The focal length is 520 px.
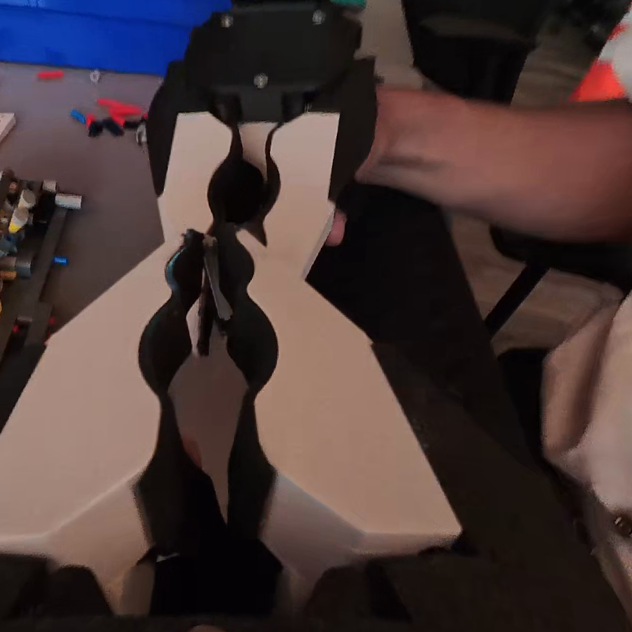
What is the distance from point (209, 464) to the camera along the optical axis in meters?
0.225

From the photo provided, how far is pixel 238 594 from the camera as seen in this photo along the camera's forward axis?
19.2 centimetres

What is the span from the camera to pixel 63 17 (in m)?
0.417

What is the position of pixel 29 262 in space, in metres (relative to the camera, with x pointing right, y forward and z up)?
(-0.155, 0.252, 0.029)

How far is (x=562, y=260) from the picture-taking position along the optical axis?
1.569 feet

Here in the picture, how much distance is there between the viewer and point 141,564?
0.605 feet

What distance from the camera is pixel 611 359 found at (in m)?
0.331

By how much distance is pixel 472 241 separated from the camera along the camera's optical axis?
5.858ft

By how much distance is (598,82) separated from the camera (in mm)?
1842

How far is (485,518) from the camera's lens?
0.074 metres
